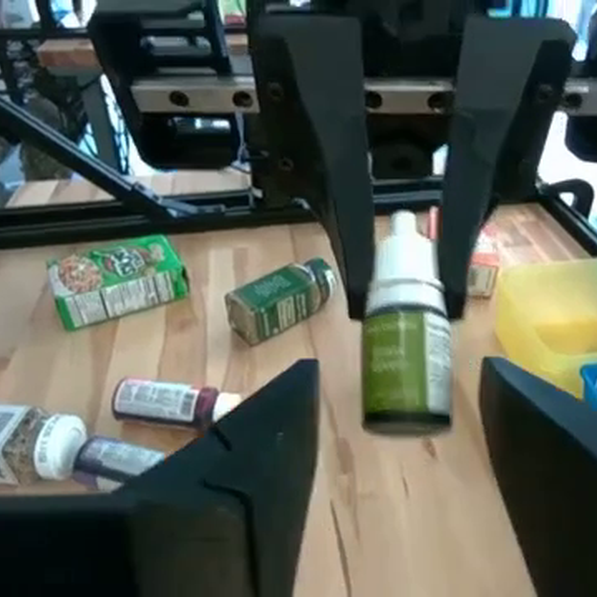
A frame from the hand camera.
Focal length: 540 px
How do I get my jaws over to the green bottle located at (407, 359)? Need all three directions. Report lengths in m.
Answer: left 0.002 m, up 0.010 m, back 0.007 m
